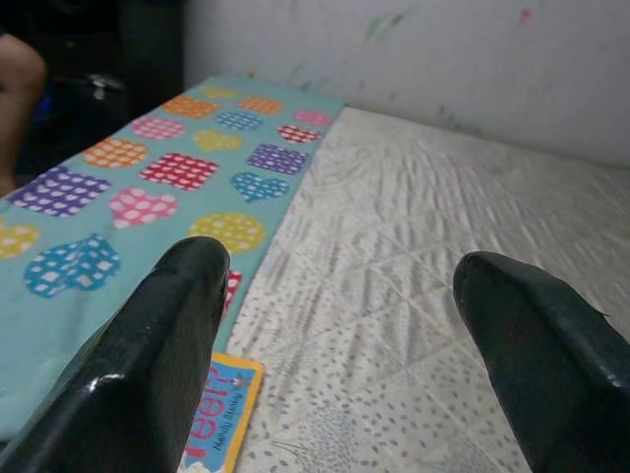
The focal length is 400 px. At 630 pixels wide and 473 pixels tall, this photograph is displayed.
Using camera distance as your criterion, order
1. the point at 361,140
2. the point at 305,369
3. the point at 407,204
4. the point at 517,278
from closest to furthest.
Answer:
1. the point at 517,278
2. the point at 305,369
3. the point at 407,204
4. the point at 361,140

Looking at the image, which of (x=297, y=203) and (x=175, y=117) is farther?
(x=175, y=117)

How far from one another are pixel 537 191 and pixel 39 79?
1.356 metres

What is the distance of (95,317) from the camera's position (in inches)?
19.89

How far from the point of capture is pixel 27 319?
483 millimetres

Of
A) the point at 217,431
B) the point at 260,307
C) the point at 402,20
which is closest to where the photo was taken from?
the point at 217,431

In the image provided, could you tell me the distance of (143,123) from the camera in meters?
0.998

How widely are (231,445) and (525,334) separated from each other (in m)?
0.396

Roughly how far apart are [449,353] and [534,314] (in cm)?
53.1

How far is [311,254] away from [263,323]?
0.589 feet

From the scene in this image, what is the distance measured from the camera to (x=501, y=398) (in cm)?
8.3

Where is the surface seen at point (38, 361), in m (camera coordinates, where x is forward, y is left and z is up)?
(0.435, 0.307, -0.134)

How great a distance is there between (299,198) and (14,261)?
498mm

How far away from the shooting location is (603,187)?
4.042ft

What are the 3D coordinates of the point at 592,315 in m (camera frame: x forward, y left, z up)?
(0.067, -0.046, -0.013)

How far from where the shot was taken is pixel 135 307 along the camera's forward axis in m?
0.067

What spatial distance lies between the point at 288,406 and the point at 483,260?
415 mm

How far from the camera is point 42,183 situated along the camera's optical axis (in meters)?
0.728

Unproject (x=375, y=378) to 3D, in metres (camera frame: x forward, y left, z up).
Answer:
(0.505, -0.071, -0.177)

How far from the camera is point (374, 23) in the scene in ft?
4.358

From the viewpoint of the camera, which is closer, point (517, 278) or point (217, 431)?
point (517, 278)

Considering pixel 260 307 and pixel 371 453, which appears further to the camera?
pixel 260 307

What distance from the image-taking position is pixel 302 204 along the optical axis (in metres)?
0.826
